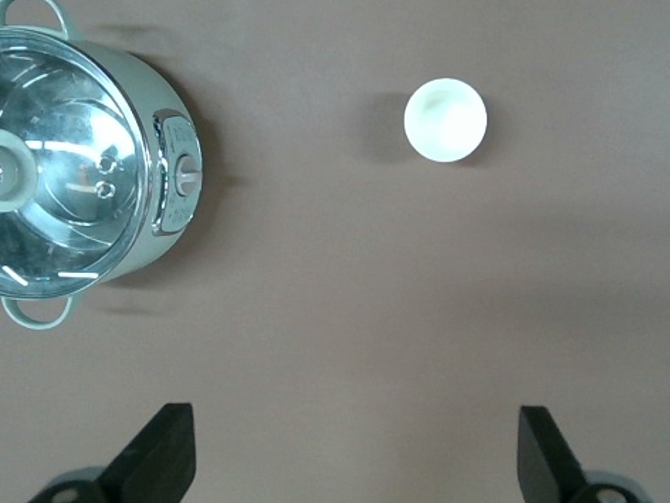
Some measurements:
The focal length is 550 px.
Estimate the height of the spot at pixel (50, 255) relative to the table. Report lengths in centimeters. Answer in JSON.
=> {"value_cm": 9.5}
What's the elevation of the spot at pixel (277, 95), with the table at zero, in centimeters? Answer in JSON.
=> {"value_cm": 0.0}
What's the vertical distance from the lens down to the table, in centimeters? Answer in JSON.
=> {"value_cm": 60.9}
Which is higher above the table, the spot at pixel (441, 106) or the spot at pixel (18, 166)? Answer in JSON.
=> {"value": "spot at pixel (18, 166)"}
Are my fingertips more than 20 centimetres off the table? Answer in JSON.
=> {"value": true}
